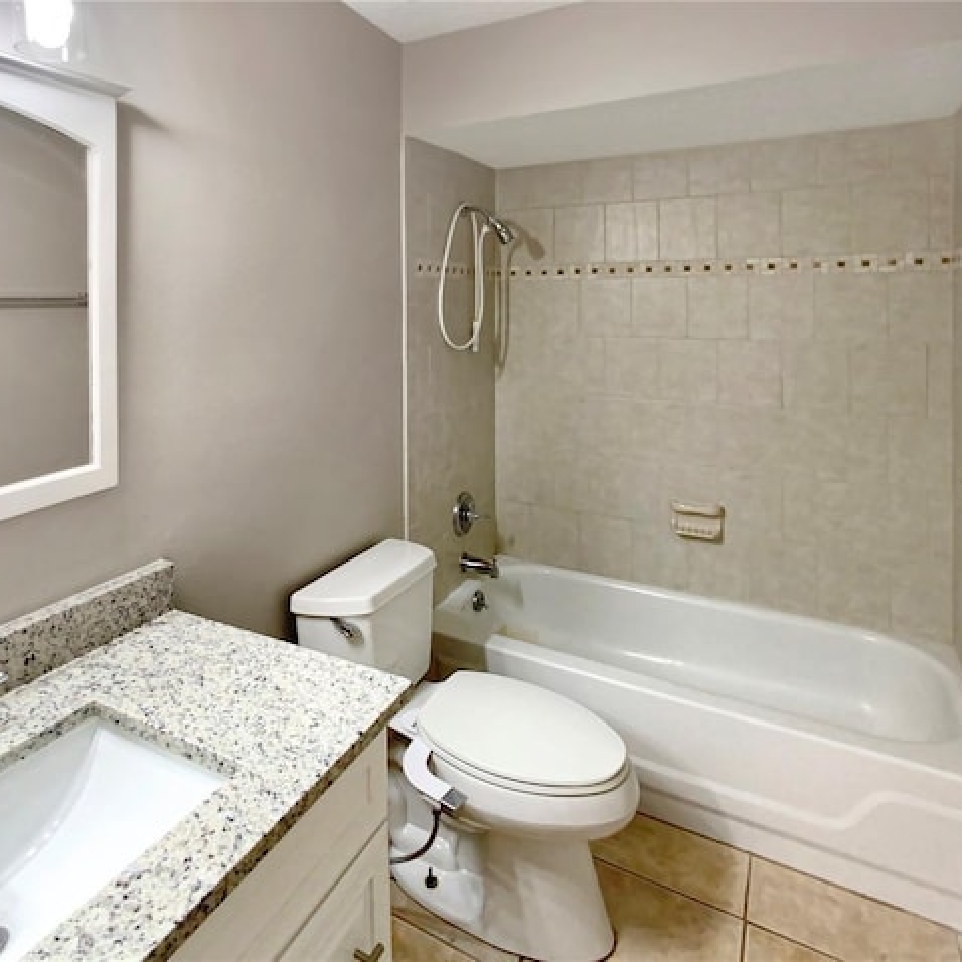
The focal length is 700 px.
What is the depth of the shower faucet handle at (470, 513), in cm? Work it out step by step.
Edges: (462, 491), (484, 521)
True span ≈ 13.9 cm
Span in pixels = sqrt((484 - 462)^2 + (521 - 491)^2) = 37 px
Distance = focal length * true span / span in pixels = 700 * 13.9 / 37 = 263.0 cm
